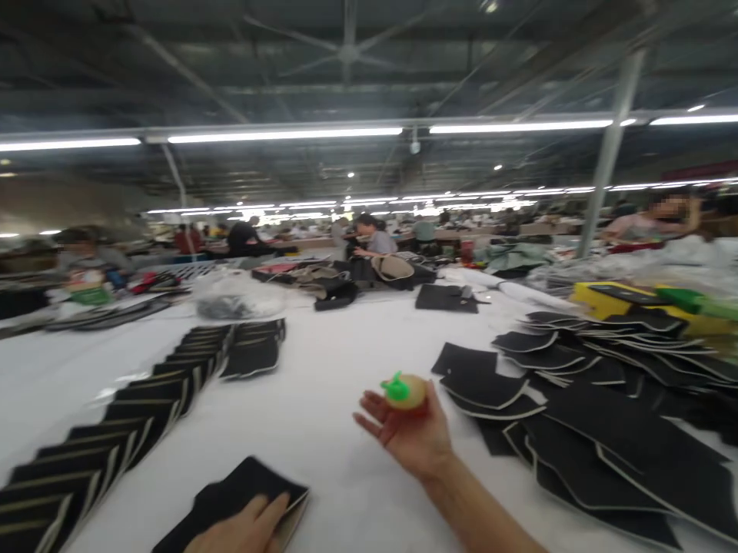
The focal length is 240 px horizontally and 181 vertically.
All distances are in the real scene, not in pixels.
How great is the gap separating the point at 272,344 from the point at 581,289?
3.305 ft

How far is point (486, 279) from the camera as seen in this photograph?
1.15 meters

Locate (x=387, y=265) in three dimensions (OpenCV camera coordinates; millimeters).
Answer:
(92, -68, 1157)

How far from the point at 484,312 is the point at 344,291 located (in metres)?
0.56

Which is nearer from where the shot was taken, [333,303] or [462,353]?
[462,353]

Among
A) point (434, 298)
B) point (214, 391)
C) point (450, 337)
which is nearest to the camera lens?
point (214, 391)

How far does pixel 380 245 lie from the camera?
210.9cm

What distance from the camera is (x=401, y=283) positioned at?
1.13 metres

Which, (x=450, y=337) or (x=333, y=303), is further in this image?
(x=333, y=303)

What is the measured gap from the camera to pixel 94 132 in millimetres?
1151

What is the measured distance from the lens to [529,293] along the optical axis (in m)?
0.95

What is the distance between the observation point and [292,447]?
14.50 inches

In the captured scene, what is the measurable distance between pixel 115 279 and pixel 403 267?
1755 millimetres

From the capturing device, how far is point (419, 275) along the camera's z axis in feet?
4.37

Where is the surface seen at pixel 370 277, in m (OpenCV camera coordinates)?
(0.010, 0.008, 1.101)

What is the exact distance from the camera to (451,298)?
2.970 feet

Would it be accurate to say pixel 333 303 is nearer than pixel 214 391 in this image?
No

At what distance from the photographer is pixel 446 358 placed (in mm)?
565

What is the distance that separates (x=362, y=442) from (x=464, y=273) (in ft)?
3.62

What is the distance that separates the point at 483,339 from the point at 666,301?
18.00 inches

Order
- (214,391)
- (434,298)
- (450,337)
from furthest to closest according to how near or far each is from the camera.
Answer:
1. (434,298)
2. (450,337)
3. (214,391)

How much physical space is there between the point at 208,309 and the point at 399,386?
938mm

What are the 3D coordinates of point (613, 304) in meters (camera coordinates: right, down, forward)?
(0.695, 0.106, 0.662)
